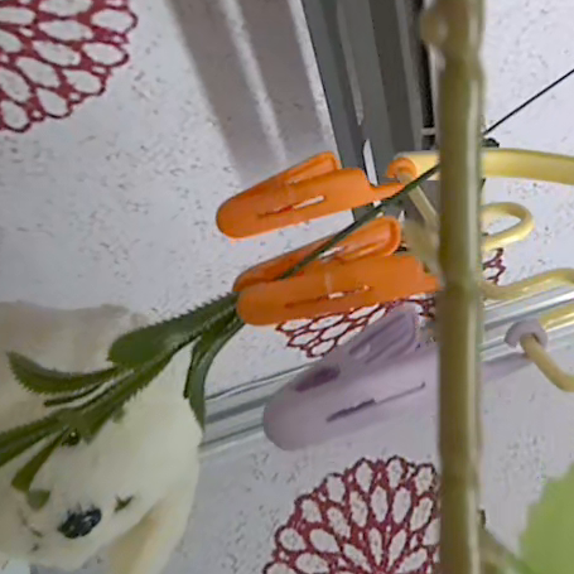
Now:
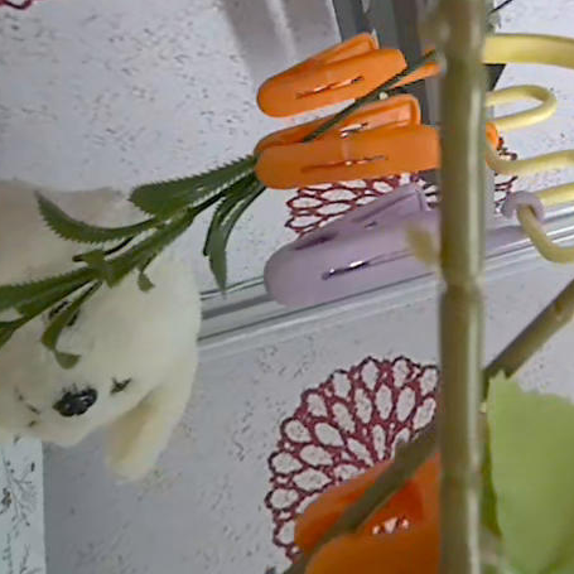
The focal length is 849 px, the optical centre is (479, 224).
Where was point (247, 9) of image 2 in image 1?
[241, 123]
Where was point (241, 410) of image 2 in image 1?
[234, 520]
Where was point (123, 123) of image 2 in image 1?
[116, 236]
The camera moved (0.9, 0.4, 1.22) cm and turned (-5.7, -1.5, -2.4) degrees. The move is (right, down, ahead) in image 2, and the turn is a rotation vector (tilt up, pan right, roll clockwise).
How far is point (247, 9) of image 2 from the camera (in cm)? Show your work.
In image 1: (241, 123)
Lens distortion: small, but non-square pixels can throw off triangulation
Depth ≈ 53.1 cm
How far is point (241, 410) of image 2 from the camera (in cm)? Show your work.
In image 1: (234, 520)
Lens distortion: small, but non-square pixels can throw off triangulation
Depth ≈ 77.7 cm
